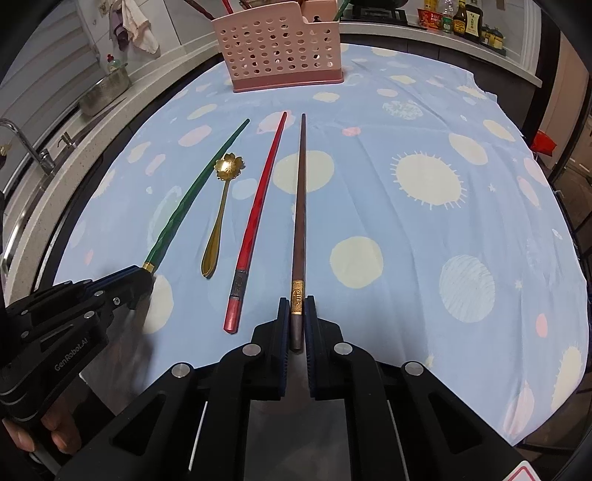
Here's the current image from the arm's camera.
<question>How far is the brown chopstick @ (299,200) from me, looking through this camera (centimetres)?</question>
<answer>That's 16.8 centimetres.</answer>
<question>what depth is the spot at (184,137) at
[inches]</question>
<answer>Somewhere near 10.3 inches.</answer>
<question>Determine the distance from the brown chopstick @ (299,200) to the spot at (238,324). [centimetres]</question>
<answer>Roughly 9.7 centimetres.</answer>
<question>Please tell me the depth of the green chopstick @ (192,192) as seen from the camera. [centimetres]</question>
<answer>Roughly 19.5 centimetres.</answer>
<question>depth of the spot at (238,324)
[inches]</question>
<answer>Looks like 5.1 inches.</answer>
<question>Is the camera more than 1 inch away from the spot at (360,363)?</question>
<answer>yes</answer>
